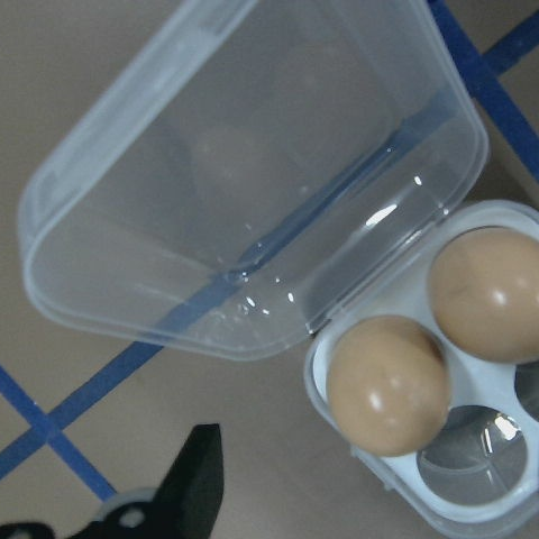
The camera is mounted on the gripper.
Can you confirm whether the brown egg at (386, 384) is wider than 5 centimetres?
No

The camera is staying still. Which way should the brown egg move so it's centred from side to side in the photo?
Left

